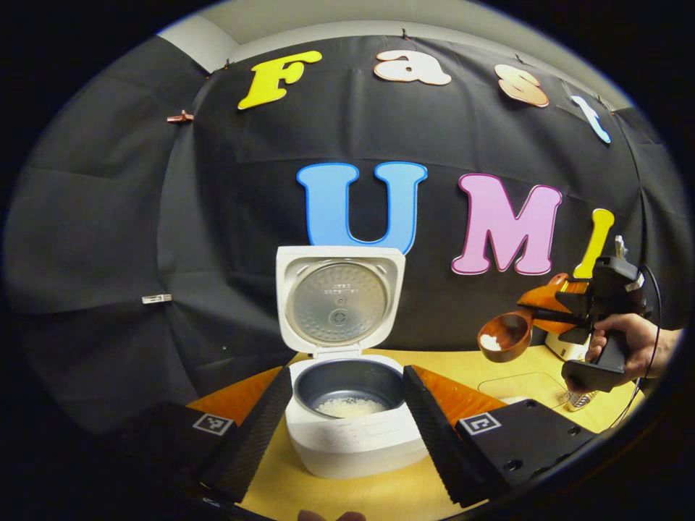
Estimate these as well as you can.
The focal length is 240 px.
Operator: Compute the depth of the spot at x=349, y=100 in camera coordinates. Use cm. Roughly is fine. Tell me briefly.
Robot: 52 cm or so.
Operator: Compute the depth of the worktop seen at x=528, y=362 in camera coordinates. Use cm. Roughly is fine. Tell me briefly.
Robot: 54 cm or so.
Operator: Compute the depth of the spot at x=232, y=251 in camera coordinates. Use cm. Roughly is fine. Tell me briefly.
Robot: 68 cm or so.
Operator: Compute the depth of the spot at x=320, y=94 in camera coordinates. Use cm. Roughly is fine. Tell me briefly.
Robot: 53 cm or so.
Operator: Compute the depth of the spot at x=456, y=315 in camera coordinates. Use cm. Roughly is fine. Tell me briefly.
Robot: 63 cm or so.
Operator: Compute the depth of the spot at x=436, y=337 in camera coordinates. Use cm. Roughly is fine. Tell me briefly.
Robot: 67 cm or so.
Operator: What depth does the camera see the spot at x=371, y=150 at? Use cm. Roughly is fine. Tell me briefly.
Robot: About 54 cm from the camera.
